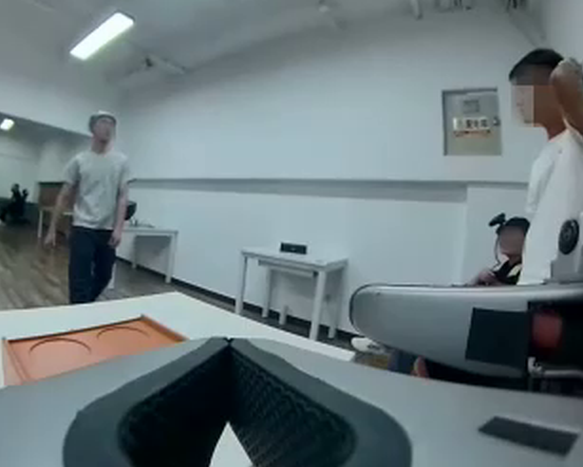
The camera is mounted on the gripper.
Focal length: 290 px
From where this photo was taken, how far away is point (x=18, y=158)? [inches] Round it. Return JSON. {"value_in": 150}
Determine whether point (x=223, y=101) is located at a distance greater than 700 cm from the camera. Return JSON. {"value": false}
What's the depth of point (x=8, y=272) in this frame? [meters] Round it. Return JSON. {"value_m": 2.30}
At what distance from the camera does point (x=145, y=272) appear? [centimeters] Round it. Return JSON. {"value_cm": 379}
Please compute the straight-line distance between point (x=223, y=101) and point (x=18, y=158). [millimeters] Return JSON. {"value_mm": 4466}
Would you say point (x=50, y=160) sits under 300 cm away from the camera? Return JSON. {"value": false}
